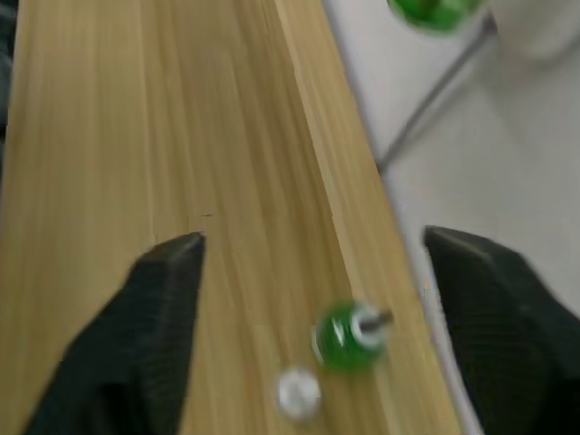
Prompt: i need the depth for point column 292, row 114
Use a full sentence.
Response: Point column 292, row 114 appears at a camera distance of 37.3 cm.

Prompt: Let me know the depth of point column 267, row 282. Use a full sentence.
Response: From where the picture was taken, point column 267, row 282 is about 30.6 cm away.

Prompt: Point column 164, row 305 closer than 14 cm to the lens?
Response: Yes.

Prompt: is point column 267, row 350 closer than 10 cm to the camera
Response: No.

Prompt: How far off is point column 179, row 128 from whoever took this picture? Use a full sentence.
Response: Along the camera's viewing axis, point column 179, row 128 is 33.7 cm out.

